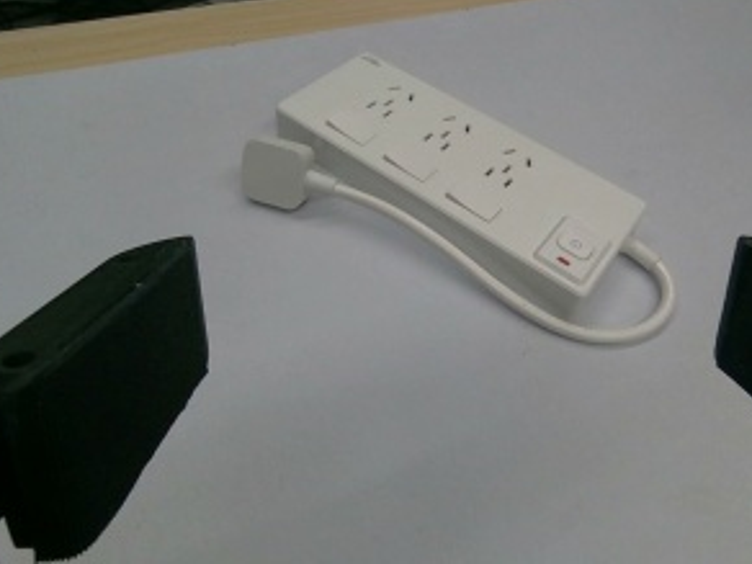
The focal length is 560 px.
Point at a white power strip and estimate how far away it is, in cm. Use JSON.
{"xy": [521, 209], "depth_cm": 30.4}
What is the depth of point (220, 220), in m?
0.31
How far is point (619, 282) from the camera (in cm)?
30.9
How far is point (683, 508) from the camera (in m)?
0.24
